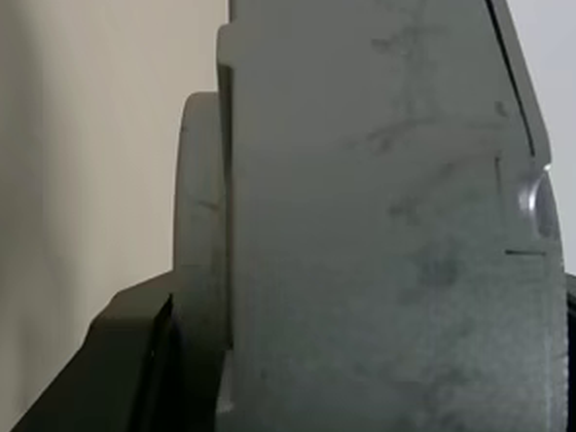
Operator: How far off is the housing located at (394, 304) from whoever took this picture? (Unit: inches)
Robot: Depth: 2.6in.
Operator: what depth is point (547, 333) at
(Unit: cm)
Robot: Depth: 6.6cm.
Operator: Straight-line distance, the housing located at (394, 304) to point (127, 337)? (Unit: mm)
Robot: They're about 27mm apart.
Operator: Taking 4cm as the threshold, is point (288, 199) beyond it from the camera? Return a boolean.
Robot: True
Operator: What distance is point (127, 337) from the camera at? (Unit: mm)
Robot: I'd say 76mm.
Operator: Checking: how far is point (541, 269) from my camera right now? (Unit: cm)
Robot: The depth is 6.8cm.
